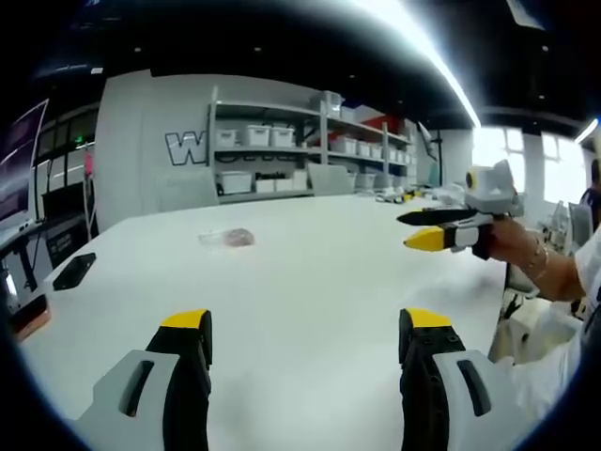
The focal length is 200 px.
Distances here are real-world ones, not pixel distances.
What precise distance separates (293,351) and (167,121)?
317.5cm

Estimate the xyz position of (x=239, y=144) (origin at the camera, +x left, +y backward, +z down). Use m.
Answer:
(0.822, -2.299, -1.061)

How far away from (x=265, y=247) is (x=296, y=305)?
0.724 feet

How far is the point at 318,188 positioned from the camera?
184.5 cm

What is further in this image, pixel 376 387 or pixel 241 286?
pixel 241 286

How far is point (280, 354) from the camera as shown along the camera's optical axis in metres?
0.149

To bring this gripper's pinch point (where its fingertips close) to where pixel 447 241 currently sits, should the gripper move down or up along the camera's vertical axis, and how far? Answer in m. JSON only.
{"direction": "up", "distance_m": 0.033}

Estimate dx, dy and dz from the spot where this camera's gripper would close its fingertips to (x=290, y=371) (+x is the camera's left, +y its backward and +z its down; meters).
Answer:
(0.008, -0.006, 0.067)

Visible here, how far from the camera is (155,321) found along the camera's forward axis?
0.164 m

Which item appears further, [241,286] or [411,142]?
[411,142]

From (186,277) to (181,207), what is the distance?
1.379m

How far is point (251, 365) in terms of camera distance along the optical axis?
0.134 metres

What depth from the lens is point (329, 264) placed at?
341 mm

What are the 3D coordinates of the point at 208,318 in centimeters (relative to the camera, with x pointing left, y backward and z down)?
(5.6, -9.8, 5.3)

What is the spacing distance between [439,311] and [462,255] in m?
0.239

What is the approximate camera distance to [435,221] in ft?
0.877

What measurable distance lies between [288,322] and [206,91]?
3346 mm

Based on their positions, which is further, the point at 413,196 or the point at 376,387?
the point at 413,196

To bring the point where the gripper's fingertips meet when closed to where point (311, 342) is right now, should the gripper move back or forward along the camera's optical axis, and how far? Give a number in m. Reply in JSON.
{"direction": "forward", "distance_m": 0.041}

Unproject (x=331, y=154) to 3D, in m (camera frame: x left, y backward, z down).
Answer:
(-0.436, -2.940, -1.131)

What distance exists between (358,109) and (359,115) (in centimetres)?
14.3

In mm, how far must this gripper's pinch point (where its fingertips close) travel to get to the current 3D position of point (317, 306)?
110

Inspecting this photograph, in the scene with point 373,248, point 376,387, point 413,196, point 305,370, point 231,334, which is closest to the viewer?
point 376,387

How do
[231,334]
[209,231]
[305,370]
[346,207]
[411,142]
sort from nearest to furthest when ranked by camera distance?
[305,370] < [231,334] < [209,231] < [346,207] < [411,142]

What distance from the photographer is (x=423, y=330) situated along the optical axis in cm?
7.6

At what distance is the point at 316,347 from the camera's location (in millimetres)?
159

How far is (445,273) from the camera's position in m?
0.268
